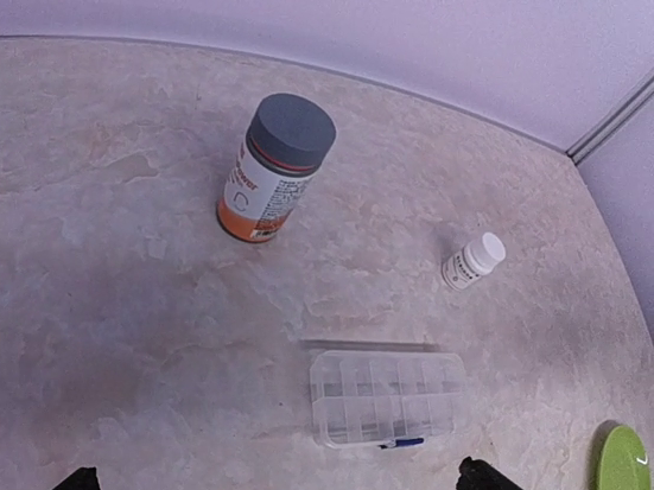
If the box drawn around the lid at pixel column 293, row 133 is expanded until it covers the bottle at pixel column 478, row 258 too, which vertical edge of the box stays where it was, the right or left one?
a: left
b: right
a
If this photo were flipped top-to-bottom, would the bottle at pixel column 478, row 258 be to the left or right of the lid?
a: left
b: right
b
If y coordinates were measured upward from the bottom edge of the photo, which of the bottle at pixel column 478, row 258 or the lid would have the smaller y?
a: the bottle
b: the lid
a
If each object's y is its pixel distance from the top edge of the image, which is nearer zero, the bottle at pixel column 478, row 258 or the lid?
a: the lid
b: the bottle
a
